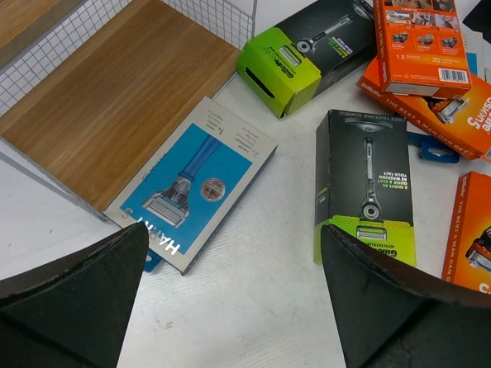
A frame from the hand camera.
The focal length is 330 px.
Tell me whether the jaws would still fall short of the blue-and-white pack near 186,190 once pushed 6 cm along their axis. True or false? True
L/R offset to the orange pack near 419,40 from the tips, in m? Right 0.213 m
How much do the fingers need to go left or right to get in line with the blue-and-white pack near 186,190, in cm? Left 6.5 cm
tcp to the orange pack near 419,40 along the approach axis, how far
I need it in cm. 31.6 cm
